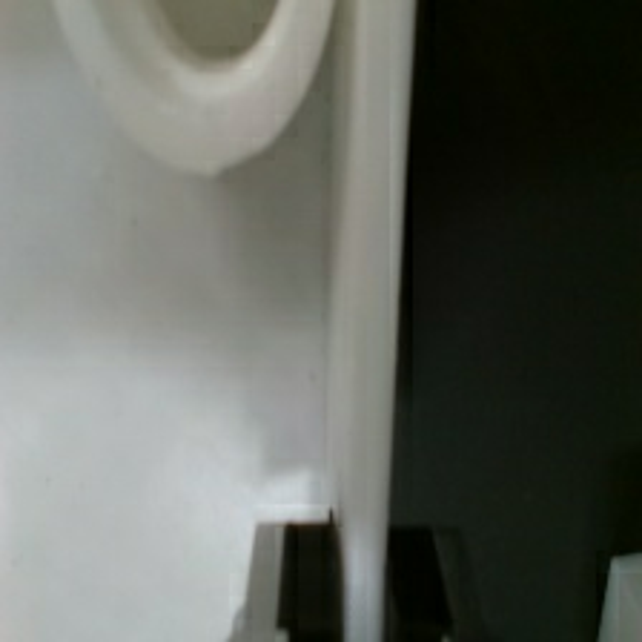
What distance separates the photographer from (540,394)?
0.11 m

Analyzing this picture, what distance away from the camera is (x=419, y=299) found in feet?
0.33

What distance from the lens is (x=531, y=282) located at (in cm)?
10.2

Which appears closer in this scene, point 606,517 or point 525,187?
point 525,187

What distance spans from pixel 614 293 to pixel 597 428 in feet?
0.07

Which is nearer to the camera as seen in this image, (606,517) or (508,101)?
(508,101)

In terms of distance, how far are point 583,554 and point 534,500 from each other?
19mm

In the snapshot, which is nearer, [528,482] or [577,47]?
[577,47]

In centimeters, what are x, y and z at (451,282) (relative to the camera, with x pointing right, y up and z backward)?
(2.8, 0.4, -10.0)

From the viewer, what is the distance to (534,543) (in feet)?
0.39

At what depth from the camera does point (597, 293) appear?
105 millimetres

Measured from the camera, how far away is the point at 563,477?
4.50 inches

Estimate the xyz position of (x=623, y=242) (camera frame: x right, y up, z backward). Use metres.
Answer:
(0.067, 0.009, -0.103)

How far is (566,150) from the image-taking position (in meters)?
0.10

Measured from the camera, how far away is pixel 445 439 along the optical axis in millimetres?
108

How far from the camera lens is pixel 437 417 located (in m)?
0.11

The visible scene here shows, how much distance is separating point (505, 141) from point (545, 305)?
2.4 cm

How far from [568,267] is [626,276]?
1.5 cm

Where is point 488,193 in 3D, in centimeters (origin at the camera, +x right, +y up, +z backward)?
(3.5, 1.5, -9.7)
